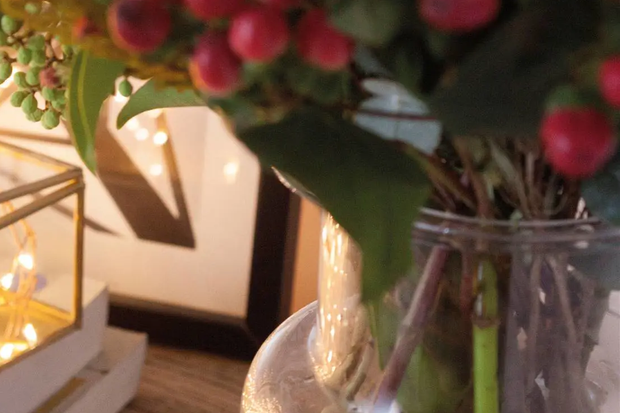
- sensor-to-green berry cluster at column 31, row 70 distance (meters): 0.532
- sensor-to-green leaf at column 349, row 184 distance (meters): 0.450
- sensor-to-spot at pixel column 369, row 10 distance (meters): 0.426
